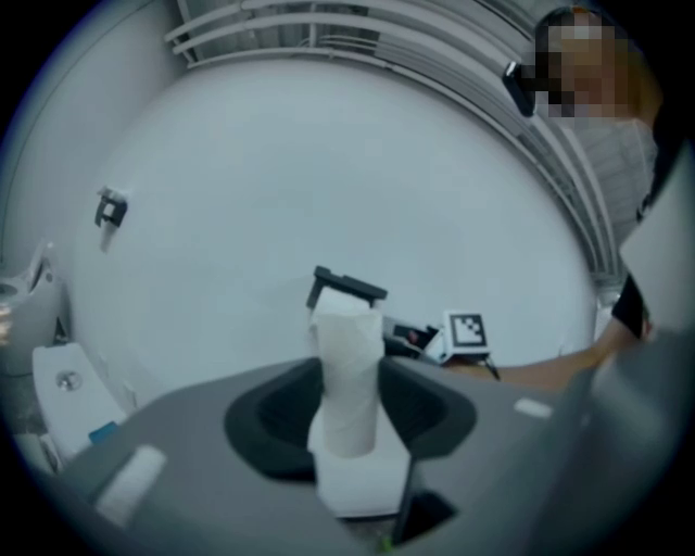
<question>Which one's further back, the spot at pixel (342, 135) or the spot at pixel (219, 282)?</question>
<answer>The spot at pixel (342, 135)</answer>
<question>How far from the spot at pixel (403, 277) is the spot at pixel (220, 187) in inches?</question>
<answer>25 inches</answer>
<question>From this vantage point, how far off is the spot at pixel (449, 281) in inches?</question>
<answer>19 inches</answer>
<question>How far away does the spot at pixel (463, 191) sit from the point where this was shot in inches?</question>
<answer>22 inches</answer>
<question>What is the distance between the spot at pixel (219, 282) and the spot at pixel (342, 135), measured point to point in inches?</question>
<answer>26 inches</answer>
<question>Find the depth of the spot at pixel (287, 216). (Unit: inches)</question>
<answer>17 inches</answer>
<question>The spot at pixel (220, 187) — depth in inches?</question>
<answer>16 inches</answer>
